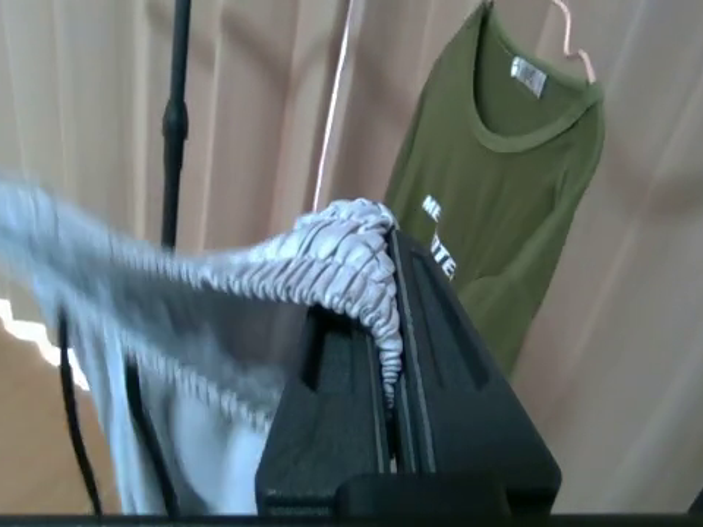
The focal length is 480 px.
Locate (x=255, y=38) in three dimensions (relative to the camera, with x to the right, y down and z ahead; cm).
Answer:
(-13.7, -32.3, 67.4)

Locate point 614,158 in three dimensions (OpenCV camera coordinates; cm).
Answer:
(34.2, -13.6, 61.7)

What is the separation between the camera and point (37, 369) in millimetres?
1158

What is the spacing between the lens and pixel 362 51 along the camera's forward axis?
652mm

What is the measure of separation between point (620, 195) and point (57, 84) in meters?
0.917

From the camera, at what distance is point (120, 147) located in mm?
888

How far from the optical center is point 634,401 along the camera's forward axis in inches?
28.52

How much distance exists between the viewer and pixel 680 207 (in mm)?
609

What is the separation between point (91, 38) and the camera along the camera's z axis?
792mm

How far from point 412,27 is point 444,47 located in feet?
0.196

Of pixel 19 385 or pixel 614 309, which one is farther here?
pixel 19 385

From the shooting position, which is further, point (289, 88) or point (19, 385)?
point (19, 385)

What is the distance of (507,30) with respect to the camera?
592 millimetres

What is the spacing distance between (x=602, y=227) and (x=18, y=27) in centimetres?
102.6

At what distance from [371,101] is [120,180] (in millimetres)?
535

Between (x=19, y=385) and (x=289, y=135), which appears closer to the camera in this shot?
(x=289, y=135)

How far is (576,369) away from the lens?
29.26 inches

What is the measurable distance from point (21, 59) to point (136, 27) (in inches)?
11.08

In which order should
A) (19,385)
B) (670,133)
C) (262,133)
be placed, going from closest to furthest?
(670,133) < (262,133) < (19,385)

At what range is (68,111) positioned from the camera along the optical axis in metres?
0.829

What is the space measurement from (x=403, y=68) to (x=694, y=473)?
759mm

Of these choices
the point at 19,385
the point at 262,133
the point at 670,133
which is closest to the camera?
the point at 670,133

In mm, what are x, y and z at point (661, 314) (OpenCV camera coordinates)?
(437, 71, 666)
